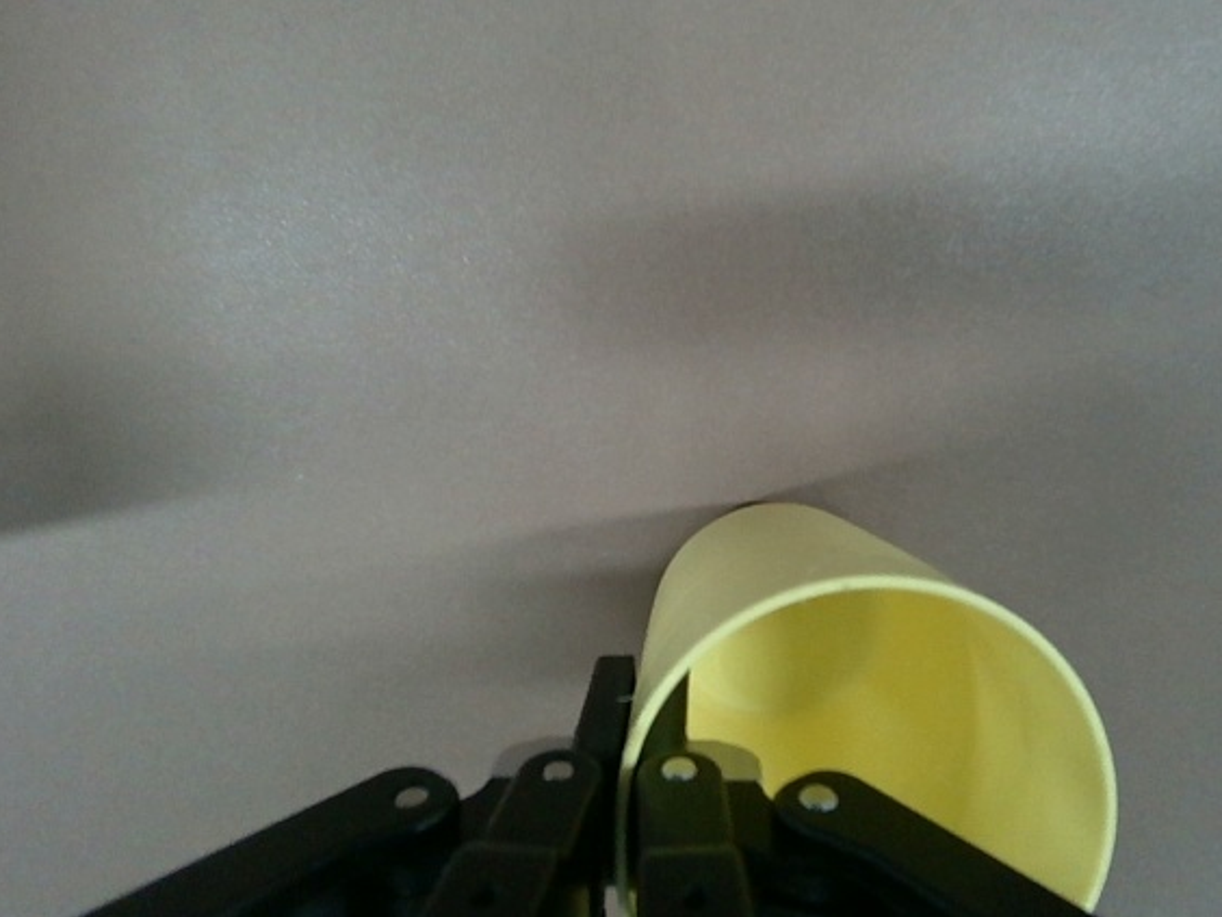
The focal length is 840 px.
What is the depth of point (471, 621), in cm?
19.4
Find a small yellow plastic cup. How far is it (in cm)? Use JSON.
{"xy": [826, 651], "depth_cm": 20.1}
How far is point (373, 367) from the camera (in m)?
0.18
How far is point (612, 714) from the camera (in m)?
0.14
